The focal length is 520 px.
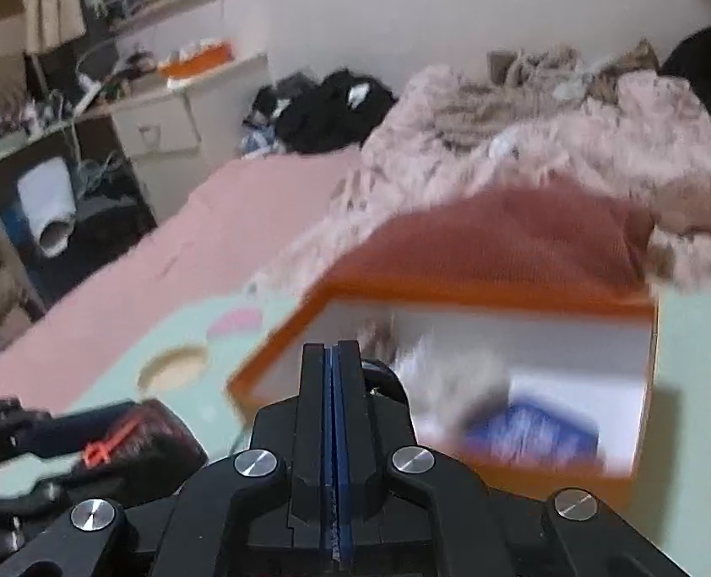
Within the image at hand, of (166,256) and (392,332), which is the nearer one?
(392,332)

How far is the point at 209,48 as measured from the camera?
1.542m

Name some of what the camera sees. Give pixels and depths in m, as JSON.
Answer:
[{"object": "fabric", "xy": [468, 383], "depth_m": 0.301}, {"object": "orange box", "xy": [459, 294], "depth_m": 0.342}]

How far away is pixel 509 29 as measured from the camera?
122.6cm

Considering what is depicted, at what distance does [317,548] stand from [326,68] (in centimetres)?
165.0

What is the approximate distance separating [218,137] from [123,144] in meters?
0.386

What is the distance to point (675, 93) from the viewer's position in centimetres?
90.1

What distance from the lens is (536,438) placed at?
273 mm

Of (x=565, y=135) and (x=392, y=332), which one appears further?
(x=565, y=135)

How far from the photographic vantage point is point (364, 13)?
138.1 centimetres

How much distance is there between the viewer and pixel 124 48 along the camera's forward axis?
6.115 feet

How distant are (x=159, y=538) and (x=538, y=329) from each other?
29.0 cm

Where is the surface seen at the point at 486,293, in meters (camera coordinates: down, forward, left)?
(0.005, 0.329, -0.084)

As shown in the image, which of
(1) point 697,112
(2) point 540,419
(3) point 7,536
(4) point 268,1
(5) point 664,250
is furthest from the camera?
(4) point 268,1

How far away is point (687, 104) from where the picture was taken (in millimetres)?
883

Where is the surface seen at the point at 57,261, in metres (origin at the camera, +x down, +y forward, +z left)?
(-0.074, 1.676, 1.079)

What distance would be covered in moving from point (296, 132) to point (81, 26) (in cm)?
104.7

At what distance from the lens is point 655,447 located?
25.8 cm
